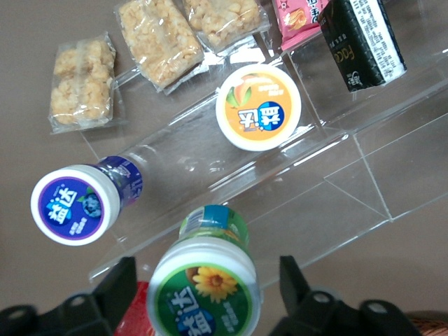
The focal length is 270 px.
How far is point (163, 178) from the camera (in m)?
0.352
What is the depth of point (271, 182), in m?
0.352
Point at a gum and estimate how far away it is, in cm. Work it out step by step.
Position in the image: (205, 292)
Edges: (155, 270), (255, 270)
Span in the image = 255 - 155 = 100 px
Actual span ≈ 4.8 cm
Distance = focal length * actual span / span in the image = 270 * 4.8 / 100 = 13.0 cm
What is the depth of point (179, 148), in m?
0.346
